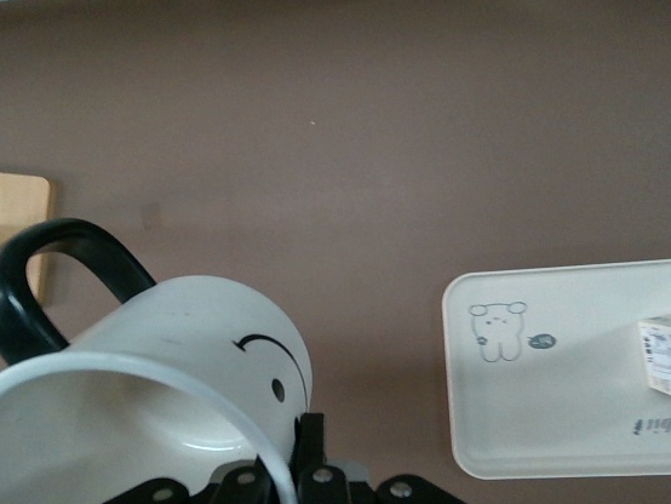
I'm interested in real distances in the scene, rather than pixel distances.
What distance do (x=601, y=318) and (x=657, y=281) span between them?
0.068 meters

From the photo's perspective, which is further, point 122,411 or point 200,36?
point 200,36

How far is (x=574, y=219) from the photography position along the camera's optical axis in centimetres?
50.3

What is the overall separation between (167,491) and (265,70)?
0.509 meters

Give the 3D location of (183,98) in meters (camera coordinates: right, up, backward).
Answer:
(-0.178, 0.179, -0.548)

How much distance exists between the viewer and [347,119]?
530 mm

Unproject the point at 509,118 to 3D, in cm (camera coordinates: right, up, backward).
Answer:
(18.8, 14.5, -51.4)

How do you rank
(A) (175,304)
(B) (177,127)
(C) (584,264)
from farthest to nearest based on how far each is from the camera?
(B) (177,127)
(C) (584,264)
(A) (175,304)

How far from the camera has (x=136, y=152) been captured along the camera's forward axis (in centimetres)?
55.1

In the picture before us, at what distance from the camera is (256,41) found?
544 millimetres

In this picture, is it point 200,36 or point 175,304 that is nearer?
point 175,304

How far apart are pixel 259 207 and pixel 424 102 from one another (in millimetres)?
218

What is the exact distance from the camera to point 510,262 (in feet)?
1.663

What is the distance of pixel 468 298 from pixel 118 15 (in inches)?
20.76

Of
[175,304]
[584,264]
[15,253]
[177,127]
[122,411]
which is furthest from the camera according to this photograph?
[177,127]

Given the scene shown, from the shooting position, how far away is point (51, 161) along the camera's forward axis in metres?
0.559

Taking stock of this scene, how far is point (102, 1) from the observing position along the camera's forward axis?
0.564 m

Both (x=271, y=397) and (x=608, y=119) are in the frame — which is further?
(x=608, y=119)

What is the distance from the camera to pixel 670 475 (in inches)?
18.92

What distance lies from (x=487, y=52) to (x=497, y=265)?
23.4cm

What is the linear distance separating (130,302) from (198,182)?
1.335 feet

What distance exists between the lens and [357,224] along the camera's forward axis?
52.3 centimetres

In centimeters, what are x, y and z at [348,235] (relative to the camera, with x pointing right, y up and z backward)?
(1.4, 1.8, -52.4)
